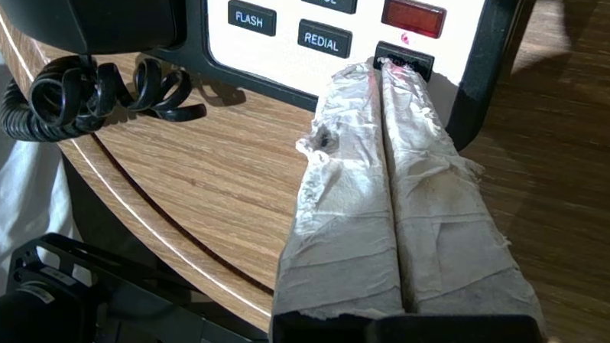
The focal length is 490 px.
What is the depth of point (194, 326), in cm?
43.7
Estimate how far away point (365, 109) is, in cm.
10.4
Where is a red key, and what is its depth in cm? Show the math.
Pixel: (412, 16)
Edge pixels: (384, 8), (443, 25)
Size in pixels = √((443 - 384)² + (25 - 8)²) = 61 px
Real size ≈ 1.4 cm
Depth = focal length × real size / size in pixels = 490 × 1.4 / 61 = 11.2 cm
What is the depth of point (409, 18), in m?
0.110
